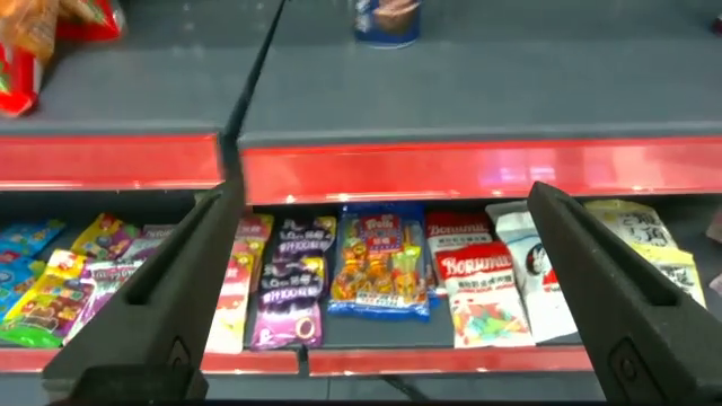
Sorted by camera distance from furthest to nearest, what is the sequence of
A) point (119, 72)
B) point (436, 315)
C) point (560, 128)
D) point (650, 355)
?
point (436, 315), point (119, 72), point (560, 128), point (650, 355)

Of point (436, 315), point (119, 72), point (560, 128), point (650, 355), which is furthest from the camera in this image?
point (436, 315)

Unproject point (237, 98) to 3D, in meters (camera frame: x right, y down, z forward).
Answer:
(-0.099, -0.091, 0.300)

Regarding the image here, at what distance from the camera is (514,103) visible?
0.283 m

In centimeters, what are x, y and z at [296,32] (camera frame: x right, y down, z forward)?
(-6.7, -19.0, 39.2)

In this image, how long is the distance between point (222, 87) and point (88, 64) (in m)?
0.155

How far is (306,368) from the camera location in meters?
0.587

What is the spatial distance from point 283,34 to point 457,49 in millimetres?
180

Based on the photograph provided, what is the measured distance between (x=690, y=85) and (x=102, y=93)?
490mm

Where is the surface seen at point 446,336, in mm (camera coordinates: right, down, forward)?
(136, 199, 582)

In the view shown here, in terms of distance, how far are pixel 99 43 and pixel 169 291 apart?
439 millimetres

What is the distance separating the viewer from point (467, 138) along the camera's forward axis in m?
0.258

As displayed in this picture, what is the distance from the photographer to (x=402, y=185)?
268 millimetres

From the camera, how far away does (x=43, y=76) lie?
33.9 cm

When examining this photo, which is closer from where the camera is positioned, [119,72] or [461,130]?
[461,130]

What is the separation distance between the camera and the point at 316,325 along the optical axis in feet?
1.922

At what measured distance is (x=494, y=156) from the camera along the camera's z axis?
25.9 cm

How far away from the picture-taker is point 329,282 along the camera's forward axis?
2.102 feet

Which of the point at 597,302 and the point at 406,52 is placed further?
the point at 406,52

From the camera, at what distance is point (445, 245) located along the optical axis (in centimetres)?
67.4

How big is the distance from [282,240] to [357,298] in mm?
192

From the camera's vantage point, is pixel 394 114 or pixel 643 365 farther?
pixel 394 114

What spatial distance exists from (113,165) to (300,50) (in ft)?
0.641
